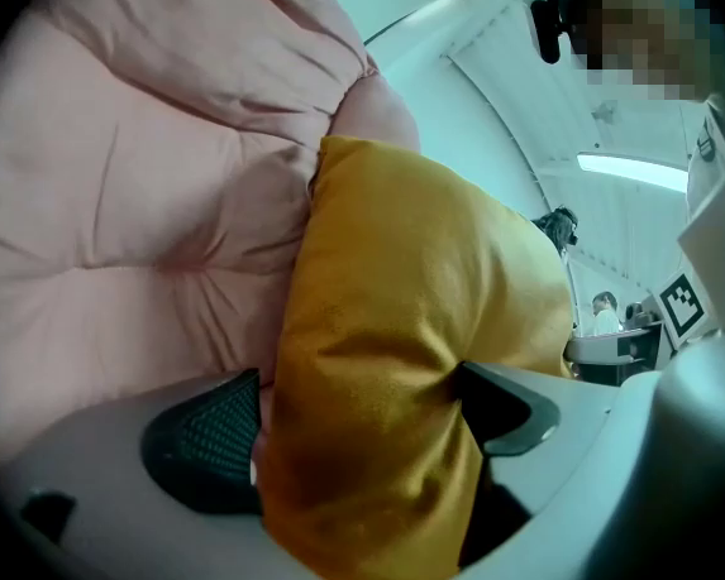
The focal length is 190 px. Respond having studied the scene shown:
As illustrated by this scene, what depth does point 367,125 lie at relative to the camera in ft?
0.73

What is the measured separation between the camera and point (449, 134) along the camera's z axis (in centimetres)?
165.8

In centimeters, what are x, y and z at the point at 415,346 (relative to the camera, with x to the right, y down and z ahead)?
(2.8, 3.0, 9.8)

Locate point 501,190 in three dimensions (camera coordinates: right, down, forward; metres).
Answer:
(1.832, -1.286, 1.999)

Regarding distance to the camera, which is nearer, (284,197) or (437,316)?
(437,316)

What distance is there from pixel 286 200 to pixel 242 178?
49mm

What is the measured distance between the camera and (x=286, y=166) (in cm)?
17.3

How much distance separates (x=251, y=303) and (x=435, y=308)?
0.16 meters

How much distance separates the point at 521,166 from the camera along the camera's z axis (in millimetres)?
1823

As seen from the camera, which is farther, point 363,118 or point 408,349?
point 363,118

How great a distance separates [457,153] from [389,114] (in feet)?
7.45

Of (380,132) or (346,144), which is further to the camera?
(380,132)

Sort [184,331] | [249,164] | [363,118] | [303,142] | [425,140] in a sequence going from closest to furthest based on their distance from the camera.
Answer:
[184,331] → [249,164] → [303,142] → [363,118] → [425,140]

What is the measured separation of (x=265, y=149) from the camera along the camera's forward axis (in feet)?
0.50

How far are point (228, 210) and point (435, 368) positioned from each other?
203 mm

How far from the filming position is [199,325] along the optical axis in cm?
13.6

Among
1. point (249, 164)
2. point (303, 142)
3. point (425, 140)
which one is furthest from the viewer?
point (425, 140)

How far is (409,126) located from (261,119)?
253 mm

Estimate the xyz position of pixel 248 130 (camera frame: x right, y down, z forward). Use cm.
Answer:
(-11.4, -15.8, 13.7)

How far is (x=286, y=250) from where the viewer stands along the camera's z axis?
7.37 inches

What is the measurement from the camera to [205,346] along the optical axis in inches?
5.50

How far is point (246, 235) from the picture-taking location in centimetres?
15.8

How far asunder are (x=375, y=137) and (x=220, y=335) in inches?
12.23
